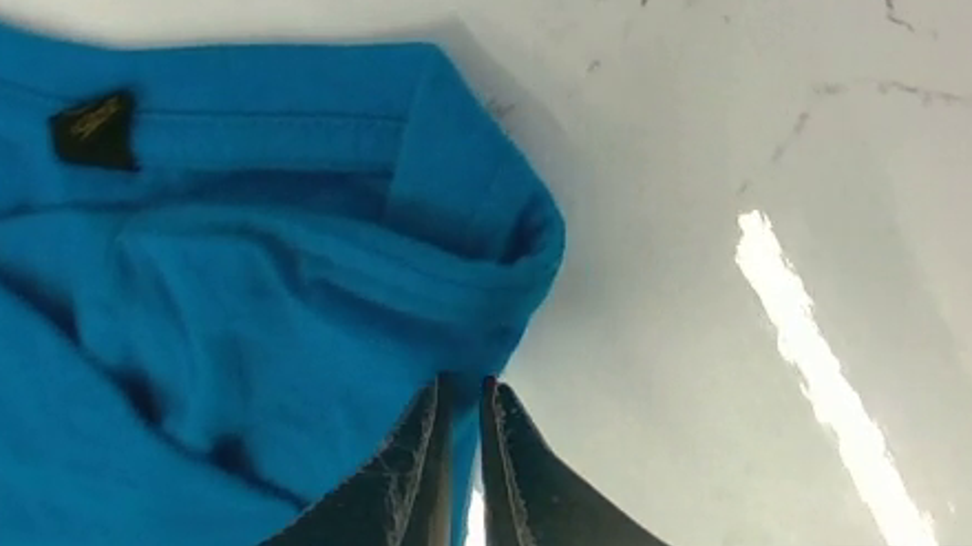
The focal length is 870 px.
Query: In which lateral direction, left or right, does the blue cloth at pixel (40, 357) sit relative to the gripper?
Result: left
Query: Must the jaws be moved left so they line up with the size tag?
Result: yep
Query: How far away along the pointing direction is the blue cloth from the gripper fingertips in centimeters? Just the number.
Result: 2.7
